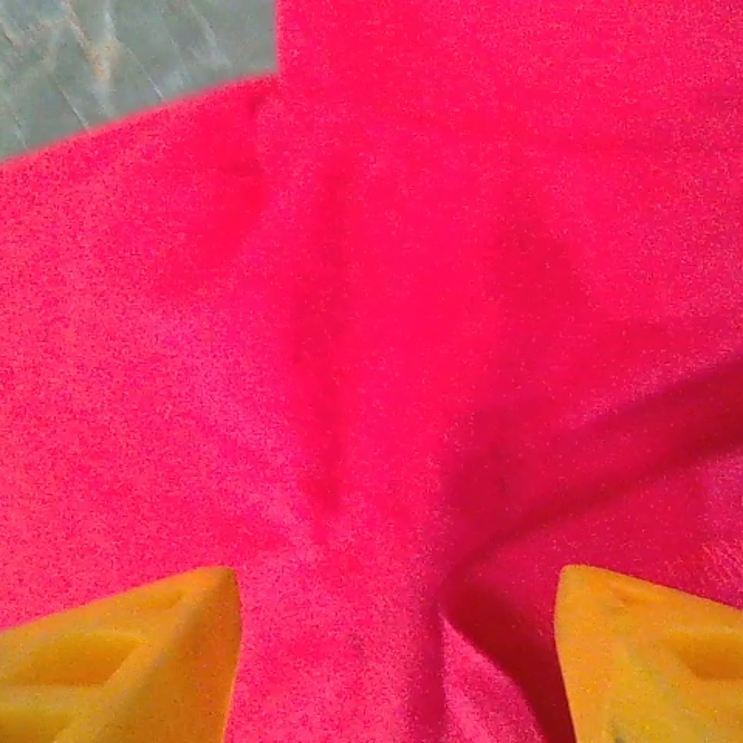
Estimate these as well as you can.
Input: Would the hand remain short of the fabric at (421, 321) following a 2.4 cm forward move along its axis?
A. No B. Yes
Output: B
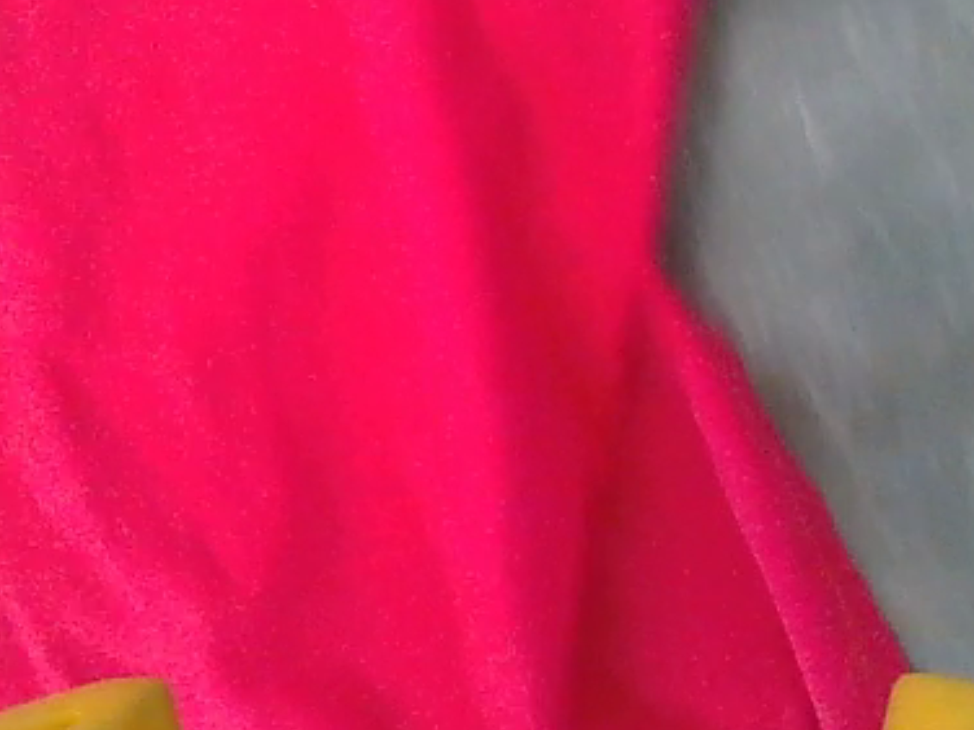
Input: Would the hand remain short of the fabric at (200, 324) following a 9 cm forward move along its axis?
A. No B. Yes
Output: B
